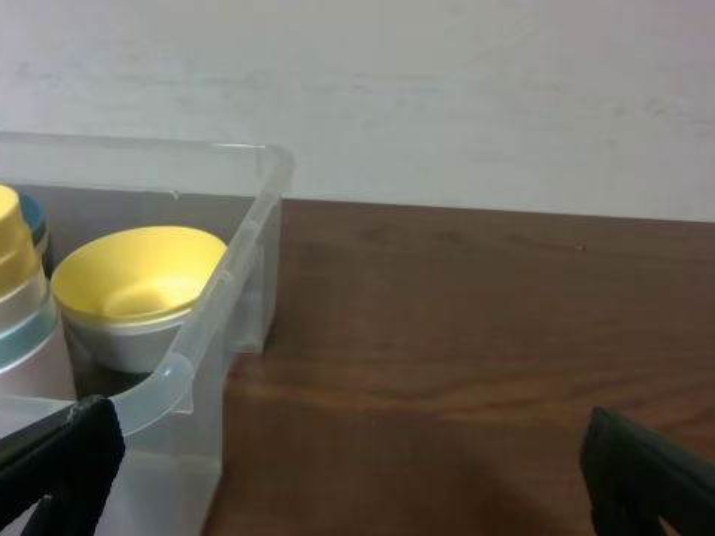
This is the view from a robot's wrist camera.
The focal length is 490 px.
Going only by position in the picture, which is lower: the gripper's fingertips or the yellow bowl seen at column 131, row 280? the gripper's fingertips
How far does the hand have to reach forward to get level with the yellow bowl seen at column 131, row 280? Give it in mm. about 259 millimeters
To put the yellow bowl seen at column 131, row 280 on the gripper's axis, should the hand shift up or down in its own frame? down
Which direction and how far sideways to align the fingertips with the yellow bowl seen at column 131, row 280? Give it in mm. left 165 millimeters
